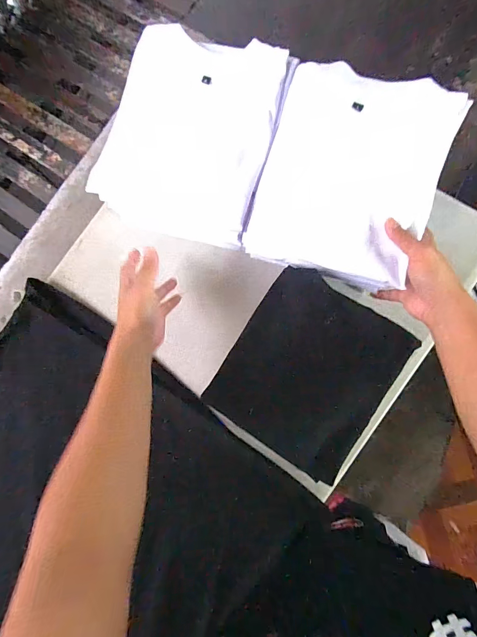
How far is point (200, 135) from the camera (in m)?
0.458
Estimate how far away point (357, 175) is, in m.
0.440
